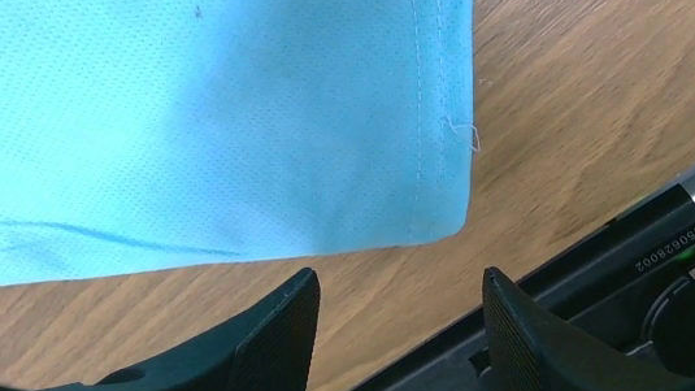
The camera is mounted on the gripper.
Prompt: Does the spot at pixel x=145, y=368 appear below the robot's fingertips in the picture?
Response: Yes.

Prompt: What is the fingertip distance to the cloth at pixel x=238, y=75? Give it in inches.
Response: 2.8in.

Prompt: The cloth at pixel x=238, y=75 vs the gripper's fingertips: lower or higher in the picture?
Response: Higher.

